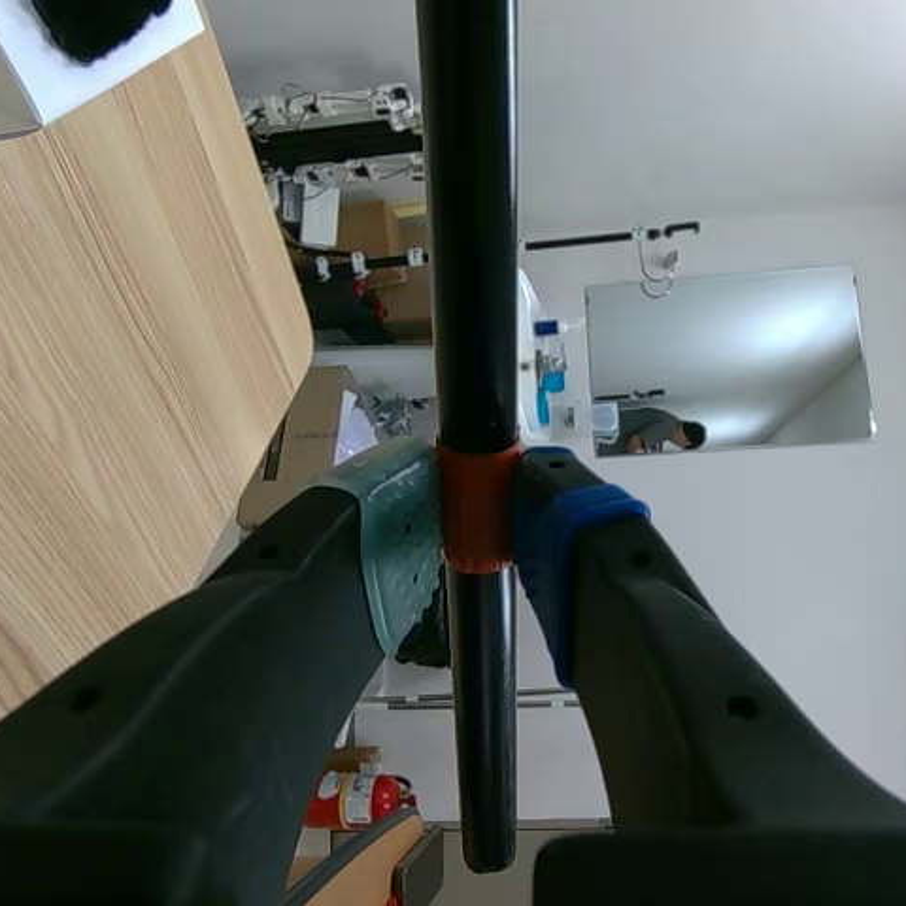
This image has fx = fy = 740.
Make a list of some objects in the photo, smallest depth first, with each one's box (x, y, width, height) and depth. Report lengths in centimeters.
- white box: [300, 183, 40, 66], 209.9 cm
- cardboard box: [238, 366, 136, 162], 210.5 cm
- red fire extinguisher: [304, 764, 113, 66], 220.5 cm
- cardboard box: [338, 200, 68, 89], 234.6 cm
- cardboard box: [325, 746, 56, 26], 242.7 cm
- rectangular wall mirror: [587, 266, 287, 191], 262.8 cm

